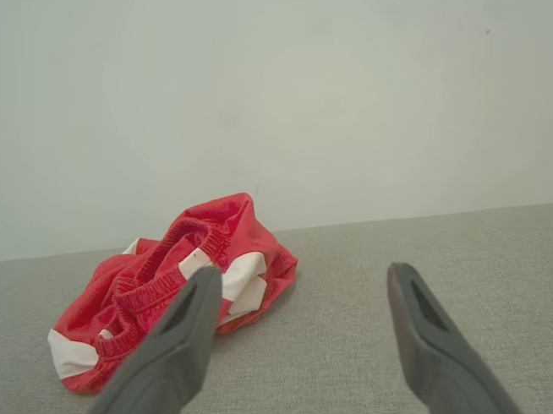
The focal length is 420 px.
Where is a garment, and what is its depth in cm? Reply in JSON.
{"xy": [219, 236], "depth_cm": 31.3}
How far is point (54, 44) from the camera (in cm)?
63.5
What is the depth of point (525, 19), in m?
0.575
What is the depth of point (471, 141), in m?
0.652
